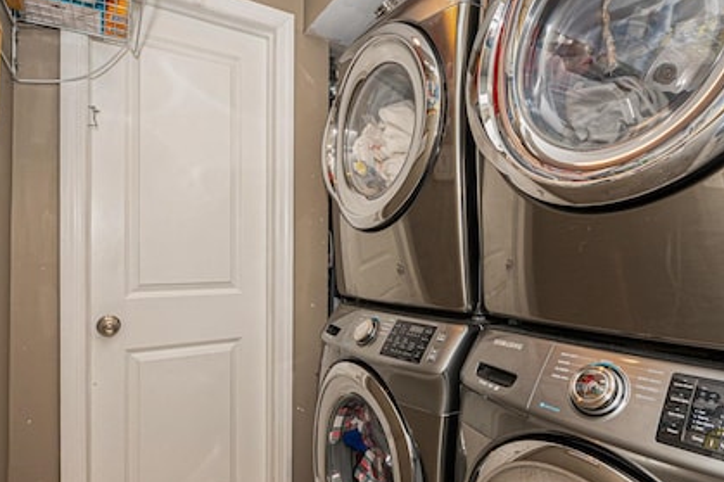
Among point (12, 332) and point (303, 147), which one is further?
point (303, 147)

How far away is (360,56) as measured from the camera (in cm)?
150

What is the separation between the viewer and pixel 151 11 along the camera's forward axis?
1.75 meters

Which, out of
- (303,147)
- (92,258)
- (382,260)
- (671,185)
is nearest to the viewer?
(671,185)

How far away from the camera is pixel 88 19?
59.9 inches

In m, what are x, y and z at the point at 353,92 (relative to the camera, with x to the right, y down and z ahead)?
(-0.02, -0.49, 1.56)

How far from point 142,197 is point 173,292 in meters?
0.36

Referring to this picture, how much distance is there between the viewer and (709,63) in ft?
2.27

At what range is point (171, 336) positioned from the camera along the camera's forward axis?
1745mm

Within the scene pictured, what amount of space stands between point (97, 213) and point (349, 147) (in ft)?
2.92

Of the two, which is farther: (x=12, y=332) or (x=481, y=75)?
(x=12, y=332)

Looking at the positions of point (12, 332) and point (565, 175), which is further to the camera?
point (12, 332)

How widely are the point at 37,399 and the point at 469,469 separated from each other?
137 centimetres

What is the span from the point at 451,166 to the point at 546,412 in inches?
23.6

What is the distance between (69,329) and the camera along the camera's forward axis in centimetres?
154

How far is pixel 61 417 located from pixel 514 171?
5.20 ft

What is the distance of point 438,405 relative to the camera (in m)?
1.01

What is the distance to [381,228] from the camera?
1356 millimetres

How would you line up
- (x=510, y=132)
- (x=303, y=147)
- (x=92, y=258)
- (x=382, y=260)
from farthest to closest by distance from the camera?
1. (x=303, y=147)
2. (x=92, y=258)
3. (x=382, y=260)
4. (x=510, y=132)

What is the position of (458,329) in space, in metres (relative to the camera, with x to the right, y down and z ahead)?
(0.23, 0.21, 1.07)

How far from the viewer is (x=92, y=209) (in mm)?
1629

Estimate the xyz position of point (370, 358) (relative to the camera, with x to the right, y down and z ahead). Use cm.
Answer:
(3, 32, 124)

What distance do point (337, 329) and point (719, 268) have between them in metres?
1.08
